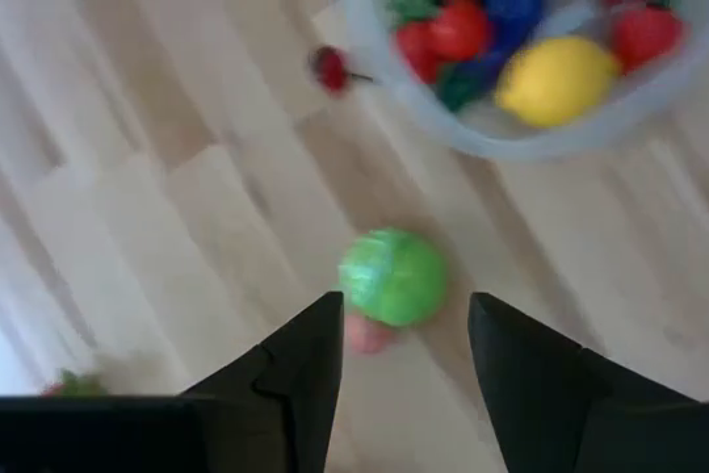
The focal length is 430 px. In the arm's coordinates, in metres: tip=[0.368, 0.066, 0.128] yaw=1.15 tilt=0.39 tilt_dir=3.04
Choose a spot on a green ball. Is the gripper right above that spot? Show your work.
Green ball: at (393, 275)
Going straight down, the gripper lands at: (423, 283)
Offset right in the picture ≈ -0.014 m
Offset up in the picture ≈ 0.005 m
Picture right, in the arm's axes = (cos(yaw), sin(yaw)) = (cos(1.15), sin(1.15)) = (0.408, 0.913)
Picture up, in the arm's axes = (-sin(yaw), cos(yaw)) = (-0.913, 0.408)
Move = offset right × picture right + offset up × picture up = -0.014 × (0.408, 0.913) + 0.005 × (-0.913, 0.408) = (-0.010, -0.011) m
Target = tip + move = (0.368, 0.066) + (-0.010, -0.011) = (0.358, 0.055) m
Distance to move = √((-0.010)² + (-0.011)²) = 0.015 m
Lined up (within 0.02 m)? 0.015 < 0.02, so yes
